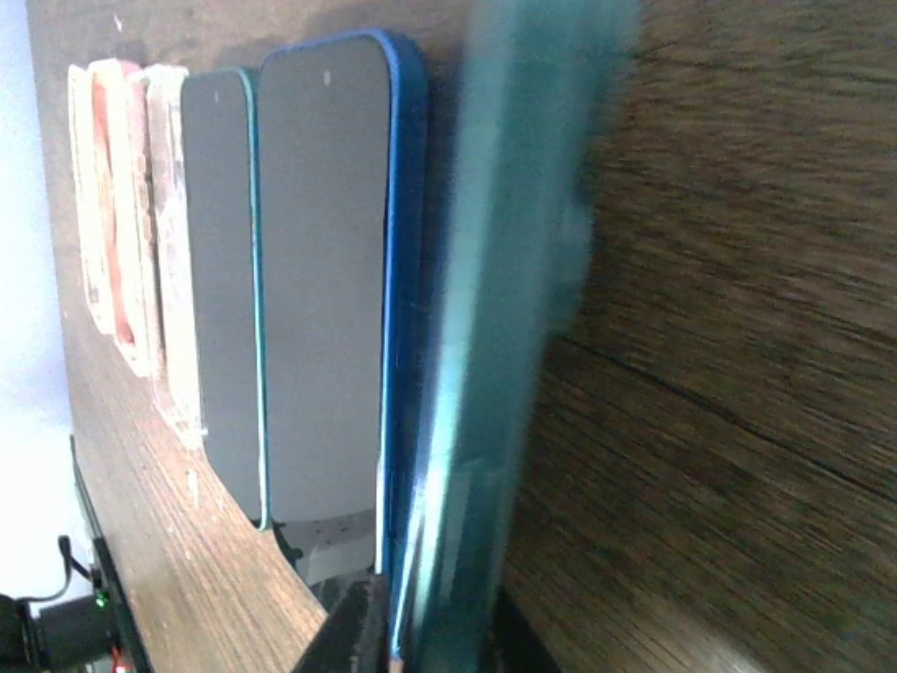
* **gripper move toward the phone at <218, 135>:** left 7 centimetres, up 6 centimetres, forward 14 centimetres
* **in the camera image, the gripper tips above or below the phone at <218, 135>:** below
